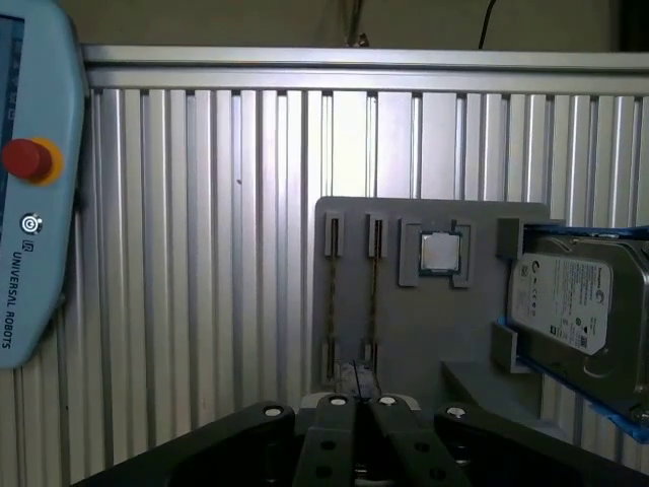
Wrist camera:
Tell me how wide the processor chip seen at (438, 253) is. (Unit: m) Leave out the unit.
0.033
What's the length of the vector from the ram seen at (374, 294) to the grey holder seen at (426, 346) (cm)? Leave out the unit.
6.7
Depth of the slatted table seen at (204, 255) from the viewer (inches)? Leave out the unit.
14.0
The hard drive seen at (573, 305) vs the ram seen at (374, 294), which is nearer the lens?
hard drive
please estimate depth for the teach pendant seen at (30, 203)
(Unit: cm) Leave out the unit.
31.2
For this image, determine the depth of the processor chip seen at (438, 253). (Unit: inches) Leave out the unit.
13.3
